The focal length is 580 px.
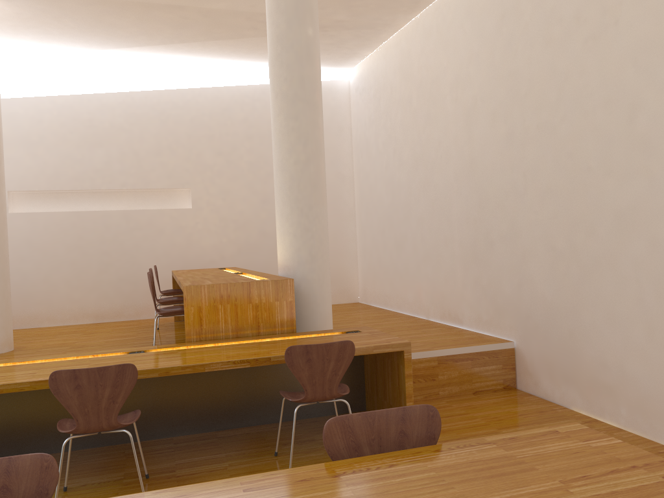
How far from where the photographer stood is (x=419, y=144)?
6047 millimetres

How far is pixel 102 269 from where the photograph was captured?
23.3 feet

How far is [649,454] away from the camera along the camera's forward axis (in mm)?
1571

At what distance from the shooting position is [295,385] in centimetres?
401

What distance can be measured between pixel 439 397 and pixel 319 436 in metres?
1.16

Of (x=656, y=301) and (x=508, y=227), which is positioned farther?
(x=508, y=227)

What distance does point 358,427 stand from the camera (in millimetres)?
1763

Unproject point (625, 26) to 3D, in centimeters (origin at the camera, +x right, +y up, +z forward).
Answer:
(172, 130, 337)

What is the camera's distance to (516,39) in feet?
14.3

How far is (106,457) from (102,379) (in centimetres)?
102

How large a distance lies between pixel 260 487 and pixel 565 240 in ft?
10.3

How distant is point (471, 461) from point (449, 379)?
289 cm

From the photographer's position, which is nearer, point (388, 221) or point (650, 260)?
point (650, 260)

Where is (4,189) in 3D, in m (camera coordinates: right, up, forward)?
(-3.00, 0.54, 5.27)

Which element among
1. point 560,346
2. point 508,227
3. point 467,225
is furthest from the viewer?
point 467,225

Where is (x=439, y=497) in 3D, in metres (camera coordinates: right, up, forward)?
(0.26, -0.59, 1.37)

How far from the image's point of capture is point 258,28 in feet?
20.3

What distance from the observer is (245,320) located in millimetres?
3965

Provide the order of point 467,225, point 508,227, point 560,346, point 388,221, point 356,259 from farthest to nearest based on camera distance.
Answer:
point 356,259
point 388,221
point 467,225
point 508,227
point 560,346

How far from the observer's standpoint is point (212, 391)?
3.84m

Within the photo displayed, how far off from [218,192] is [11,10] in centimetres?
298

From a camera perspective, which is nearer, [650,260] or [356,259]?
[650,260]

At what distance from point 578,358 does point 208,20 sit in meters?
4.75
